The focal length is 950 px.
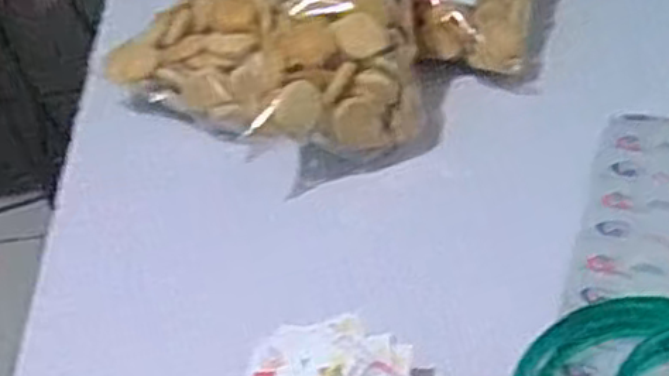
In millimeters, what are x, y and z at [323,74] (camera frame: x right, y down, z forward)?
(-6, -74, 631)

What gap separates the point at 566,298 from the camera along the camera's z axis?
0.533m

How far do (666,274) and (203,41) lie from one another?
0.364 meters

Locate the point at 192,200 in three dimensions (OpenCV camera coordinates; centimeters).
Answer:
(-9.6, 0.9, 67.1)

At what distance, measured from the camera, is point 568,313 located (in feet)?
1.723

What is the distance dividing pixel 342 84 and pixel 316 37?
0.114ft

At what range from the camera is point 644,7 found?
757 millimetres

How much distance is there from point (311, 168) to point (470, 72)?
0.469 ft

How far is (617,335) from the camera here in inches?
19.58

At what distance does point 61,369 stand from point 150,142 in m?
0.186

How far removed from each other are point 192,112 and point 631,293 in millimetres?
339

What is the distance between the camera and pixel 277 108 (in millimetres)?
619

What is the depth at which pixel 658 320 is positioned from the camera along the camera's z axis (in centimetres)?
49.8

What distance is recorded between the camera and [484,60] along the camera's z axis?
2.257ft

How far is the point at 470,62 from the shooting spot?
69.2cm

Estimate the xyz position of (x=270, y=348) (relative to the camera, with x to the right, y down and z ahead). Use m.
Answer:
(-0.034, 0.087, 0.522)

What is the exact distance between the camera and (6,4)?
1520mm
